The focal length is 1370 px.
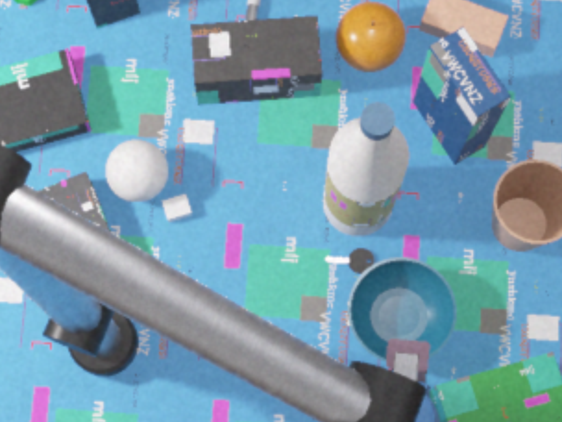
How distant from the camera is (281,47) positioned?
145.2 centimetres

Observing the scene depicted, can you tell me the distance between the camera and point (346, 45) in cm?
147.4

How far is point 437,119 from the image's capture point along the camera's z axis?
146.4 cm

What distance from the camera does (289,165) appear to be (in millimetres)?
1500

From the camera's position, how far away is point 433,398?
4.657 feet

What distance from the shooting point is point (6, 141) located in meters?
1.469

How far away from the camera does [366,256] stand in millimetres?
1473

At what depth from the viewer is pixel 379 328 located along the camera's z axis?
1454mm
